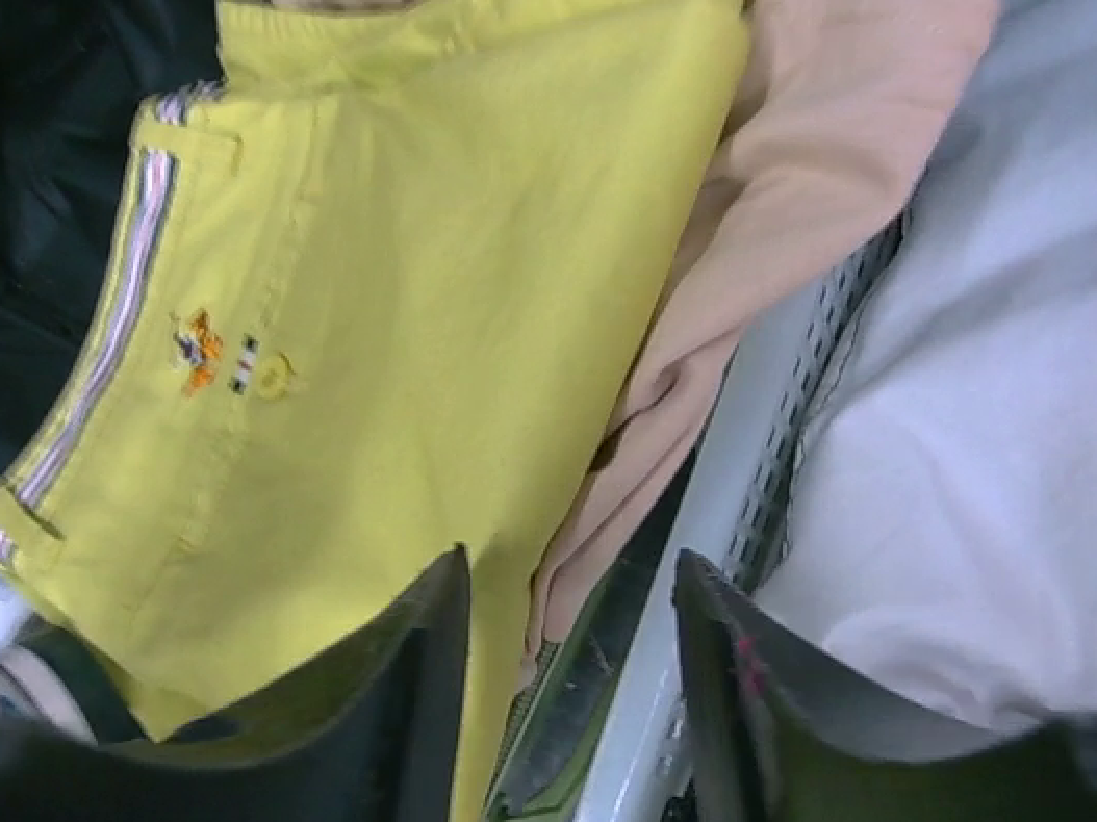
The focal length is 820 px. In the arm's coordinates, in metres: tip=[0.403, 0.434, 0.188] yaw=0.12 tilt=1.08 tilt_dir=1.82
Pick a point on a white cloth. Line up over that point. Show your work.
White cloth: pixel (1021, 529)
Spot straight below the gripper: (612, 583)
Offset right in the image ≈ 0.098 m
Offset up in the image ≈ 0.013 m
Image right, in the arm's axes = (cos(yaw), sin(yaw)) = (cos(0.12), sin(0.12)) = (0.993, 0.120)
Image up, in the arm's axes = (-sin(yaw), cos(yaw)) = (-0.120, 0.993)
Move = offset right * image right + offset up * image up = 0.098 * (0.993, 0.120) + 0.013 * (-0.120, 0.993) = (0.096, 0.025) m
Goal = tip + move = (0.403, 0.434) + (0.096, 0.025) = (0.499, 0.459) m
Distance to move = sqrt(0.096^2 + 0.025^2) = 0.099 m
Lined up already (within 0.02 m)? 0.099 >= 0.02, so no
